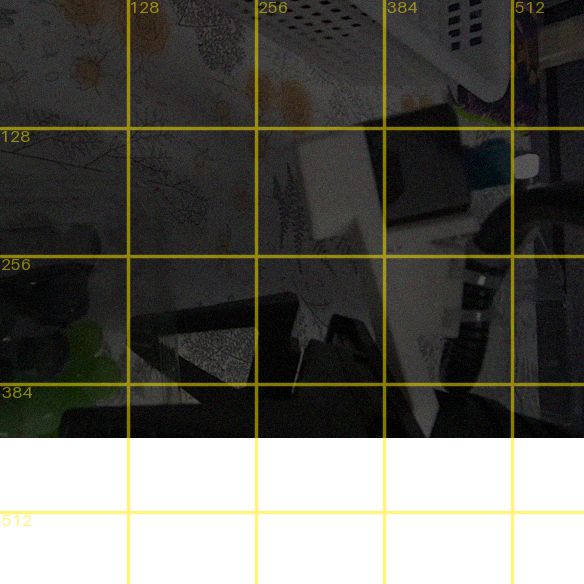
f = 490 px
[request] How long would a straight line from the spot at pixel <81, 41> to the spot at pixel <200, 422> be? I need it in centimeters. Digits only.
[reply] 20.8
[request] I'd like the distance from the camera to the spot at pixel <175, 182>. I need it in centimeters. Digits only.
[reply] 29.8
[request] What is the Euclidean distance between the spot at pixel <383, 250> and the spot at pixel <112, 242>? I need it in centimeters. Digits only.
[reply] 15.8
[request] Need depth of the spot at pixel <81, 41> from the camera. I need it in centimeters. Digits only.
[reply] 25.3
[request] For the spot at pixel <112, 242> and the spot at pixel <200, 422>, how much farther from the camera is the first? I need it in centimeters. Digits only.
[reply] 12.2
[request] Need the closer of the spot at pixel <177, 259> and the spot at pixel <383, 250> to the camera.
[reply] spot at pixel <383, 250>
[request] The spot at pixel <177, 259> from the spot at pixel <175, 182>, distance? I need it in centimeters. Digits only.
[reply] 4.5
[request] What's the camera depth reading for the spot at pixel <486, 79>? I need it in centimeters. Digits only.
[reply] 38.7
